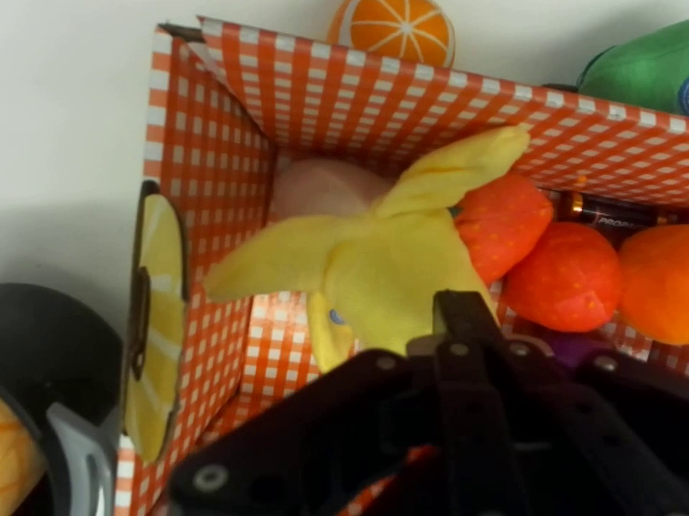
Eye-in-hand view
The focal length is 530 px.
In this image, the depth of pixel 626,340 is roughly 27.5 centimetres.
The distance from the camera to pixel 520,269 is 22.8 centimetres.
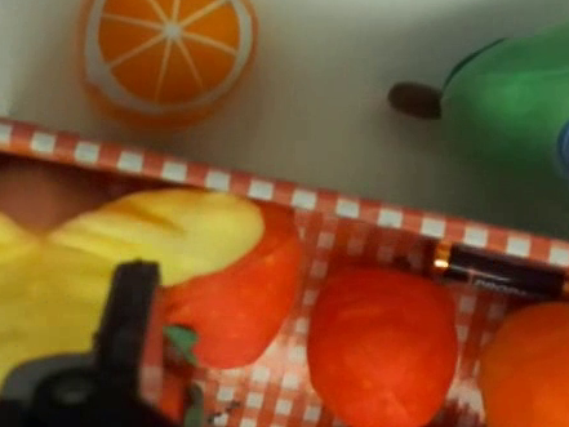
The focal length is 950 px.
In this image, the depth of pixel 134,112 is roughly 28.0 centimetres.
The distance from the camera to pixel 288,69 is 31.7 centimetres.
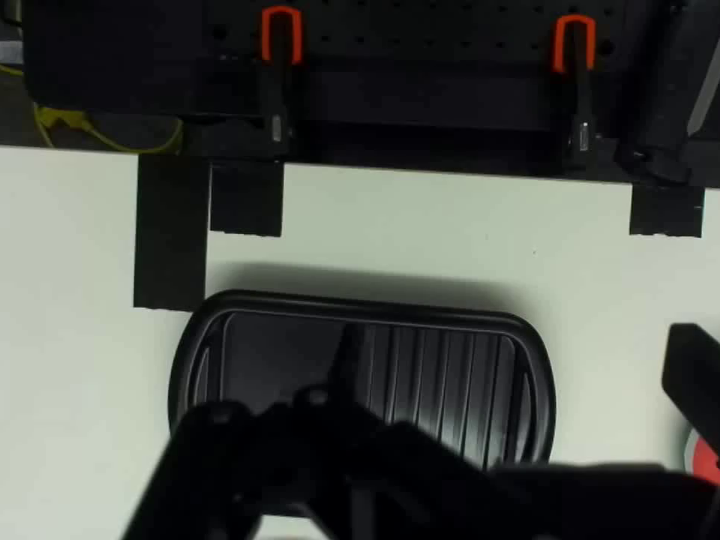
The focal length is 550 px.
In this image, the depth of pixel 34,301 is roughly 40.9 centimetres.
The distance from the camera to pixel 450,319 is 35.6 centimetres.
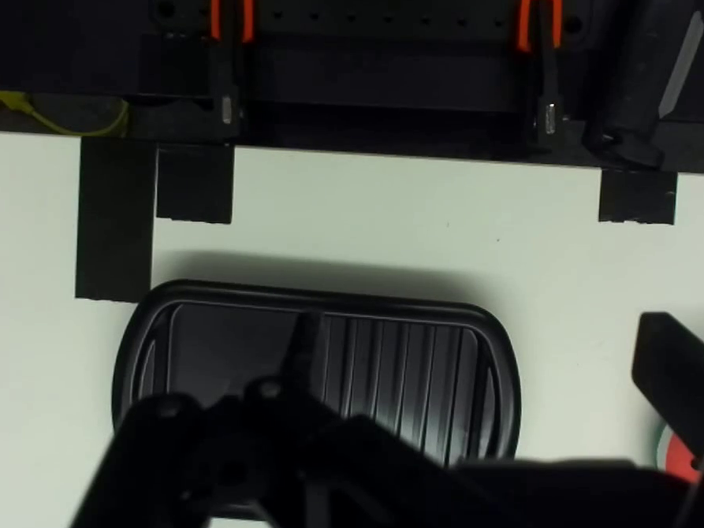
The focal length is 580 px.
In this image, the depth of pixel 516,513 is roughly 7.6 centimetres.
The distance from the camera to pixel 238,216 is 38.1 centimetres.
